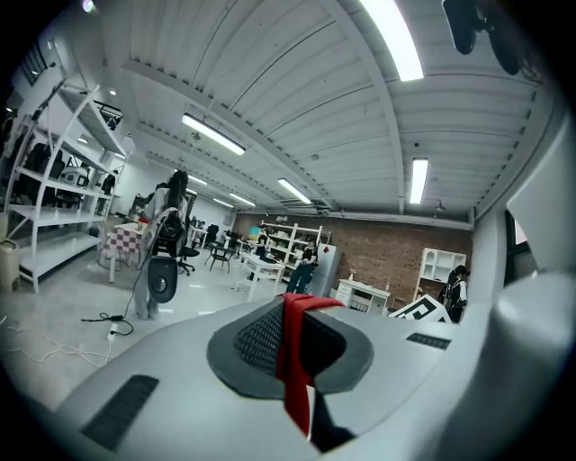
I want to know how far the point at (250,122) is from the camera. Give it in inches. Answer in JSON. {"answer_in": 68.8}
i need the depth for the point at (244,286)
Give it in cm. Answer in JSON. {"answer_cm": 271.7}
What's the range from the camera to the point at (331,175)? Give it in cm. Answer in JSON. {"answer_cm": 260.4}
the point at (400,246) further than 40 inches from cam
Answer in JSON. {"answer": true}
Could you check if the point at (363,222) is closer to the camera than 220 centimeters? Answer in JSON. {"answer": false}
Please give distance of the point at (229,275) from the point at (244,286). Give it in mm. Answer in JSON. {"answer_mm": 727}
